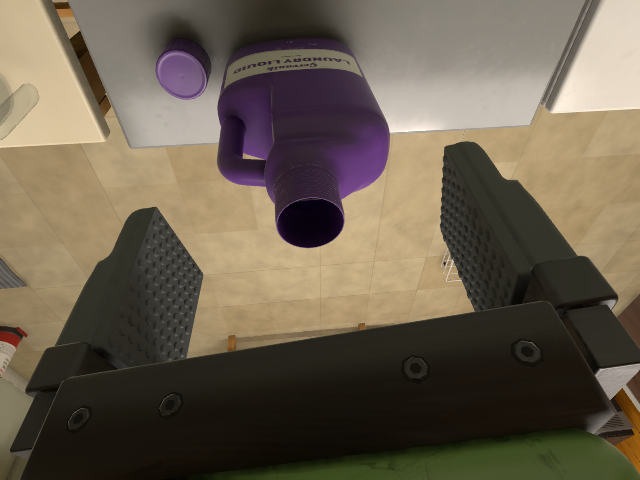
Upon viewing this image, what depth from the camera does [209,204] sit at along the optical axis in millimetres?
1656

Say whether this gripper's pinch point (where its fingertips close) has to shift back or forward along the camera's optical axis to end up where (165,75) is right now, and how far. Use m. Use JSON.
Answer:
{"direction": "forward", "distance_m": 0.285}

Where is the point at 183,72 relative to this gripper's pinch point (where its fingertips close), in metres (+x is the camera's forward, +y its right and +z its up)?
(0.284, -0.151, 0.183)

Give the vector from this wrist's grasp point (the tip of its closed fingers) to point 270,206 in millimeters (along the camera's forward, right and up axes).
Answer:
(1570, -226, 148)

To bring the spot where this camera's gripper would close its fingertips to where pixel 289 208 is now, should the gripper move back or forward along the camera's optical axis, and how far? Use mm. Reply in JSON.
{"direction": "forward", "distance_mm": 184}

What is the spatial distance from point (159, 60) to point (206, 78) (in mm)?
51

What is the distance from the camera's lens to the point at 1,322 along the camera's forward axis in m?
2.095

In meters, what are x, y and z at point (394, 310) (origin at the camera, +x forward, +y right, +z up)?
(2.432, 0.496, -0.470)

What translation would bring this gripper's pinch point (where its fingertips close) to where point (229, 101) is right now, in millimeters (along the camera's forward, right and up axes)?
(233, -86, 131)

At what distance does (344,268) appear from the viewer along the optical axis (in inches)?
81.58

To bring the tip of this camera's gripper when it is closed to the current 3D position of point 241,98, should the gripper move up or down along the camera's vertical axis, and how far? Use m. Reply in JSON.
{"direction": "up", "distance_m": 0.131}

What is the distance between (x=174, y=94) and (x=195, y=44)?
0.062 metres

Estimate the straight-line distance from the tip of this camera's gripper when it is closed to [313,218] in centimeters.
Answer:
18.1

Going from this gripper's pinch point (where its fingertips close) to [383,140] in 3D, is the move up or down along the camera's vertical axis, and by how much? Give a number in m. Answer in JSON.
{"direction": "up", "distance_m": 0.079}

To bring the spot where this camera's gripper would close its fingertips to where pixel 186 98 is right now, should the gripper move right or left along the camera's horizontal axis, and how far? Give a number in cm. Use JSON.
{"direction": "left", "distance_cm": 15.5}

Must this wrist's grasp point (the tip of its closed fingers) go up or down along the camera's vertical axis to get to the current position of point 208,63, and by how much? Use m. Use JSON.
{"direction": "up", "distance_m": 0.203}

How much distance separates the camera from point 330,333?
100.54 inches

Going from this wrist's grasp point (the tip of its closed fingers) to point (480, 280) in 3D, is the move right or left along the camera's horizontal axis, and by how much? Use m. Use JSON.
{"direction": "right", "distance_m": 0.049}

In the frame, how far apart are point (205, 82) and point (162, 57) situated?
0.163 ft

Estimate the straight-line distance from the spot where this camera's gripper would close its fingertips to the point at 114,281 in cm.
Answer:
6.3
